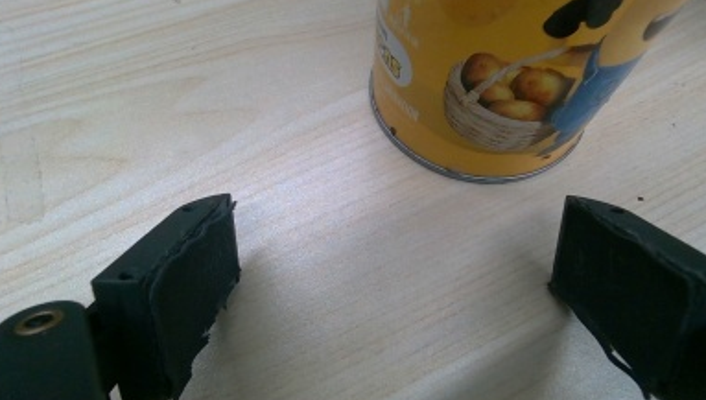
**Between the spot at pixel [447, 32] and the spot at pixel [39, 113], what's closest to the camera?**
The spot at pixel [447, 32] is in front.

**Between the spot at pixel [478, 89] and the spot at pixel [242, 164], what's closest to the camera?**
The spot at pixel [478, 89] is in front.

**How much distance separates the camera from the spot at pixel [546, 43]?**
Around 72 millimeters.

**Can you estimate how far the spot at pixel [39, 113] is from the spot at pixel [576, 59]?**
I get 152 millimeters.

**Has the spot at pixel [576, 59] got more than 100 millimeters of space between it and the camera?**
nope

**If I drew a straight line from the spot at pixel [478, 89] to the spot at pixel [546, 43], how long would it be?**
It comes to 17 millimeters.

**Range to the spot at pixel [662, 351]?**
61 millimeters or so.

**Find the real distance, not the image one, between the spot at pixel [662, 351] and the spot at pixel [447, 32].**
That's roughly 67 millimeters.

